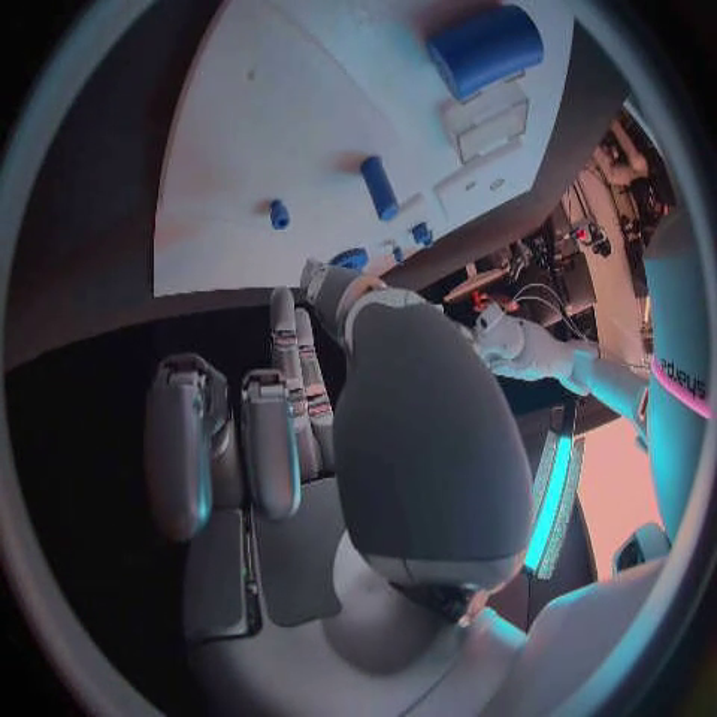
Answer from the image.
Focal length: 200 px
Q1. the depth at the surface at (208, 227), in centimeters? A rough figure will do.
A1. In this image, the depth of the surface at (208, 227) is roughly 12 cm.

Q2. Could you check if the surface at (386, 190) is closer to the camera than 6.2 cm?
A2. no

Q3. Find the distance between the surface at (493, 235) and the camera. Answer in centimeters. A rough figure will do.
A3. The surface at (493, 235) sits 39 cm from the camera.

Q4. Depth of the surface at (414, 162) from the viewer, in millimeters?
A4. Along the camera's viewing axis, the surface at (414, 162) is 141 mm out.

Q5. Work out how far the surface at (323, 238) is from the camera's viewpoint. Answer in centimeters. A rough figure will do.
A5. The surface at (323, 238) has a depth from the camera of 21 cm.

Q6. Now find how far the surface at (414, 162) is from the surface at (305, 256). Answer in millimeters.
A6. Taking depth into account, the surface at (305, 256) and the surface at (414, 162) are 148 mm apart.

